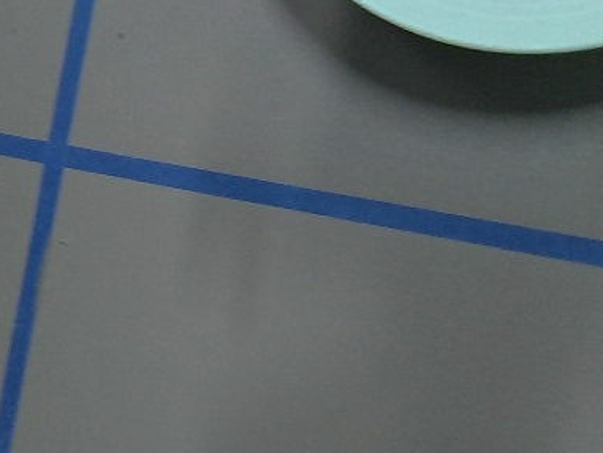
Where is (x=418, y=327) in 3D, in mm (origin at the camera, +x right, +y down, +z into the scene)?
(48, 41, 302)

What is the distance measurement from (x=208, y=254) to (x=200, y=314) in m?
0.026

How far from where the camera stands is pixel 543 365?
0.295m

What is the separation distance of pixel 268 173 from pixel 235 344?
0.075 meters

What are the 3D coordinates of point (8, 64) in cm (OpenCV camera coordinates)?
(-13.6, -7.5, 33.7)

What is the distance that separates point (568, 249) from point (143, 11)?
20.7 cm

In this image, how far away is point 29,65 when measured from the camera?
1.101ft

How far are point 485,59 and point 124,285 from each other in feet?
0.589

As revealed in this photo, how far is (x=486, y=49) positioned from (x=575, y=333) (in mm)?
115

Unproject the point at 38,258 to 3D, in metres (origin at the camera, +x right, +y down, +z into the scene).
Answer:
(-0.120, 0.015, 0.326)

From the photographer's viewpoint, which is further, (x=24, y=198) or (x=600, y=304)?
(x=24, y=198)

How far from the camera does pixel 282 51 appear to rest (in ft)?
1.048

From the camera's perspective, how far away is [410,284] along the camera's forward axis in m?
0.304

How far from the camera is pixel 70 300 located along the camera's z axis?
0.323 meters

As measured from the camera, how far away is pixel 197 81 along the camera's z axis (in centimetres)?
32.3

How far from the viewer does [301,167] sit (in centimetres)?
31.4

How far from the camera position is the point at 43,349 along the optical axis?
12.68 inches

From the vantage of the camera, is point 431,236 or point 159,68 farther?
point 159,68

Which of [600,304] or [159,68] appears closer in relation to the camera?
[600,304]

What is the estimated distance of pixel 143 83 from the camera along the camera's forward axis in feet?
1.072

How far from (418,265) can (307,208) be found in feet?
0.170
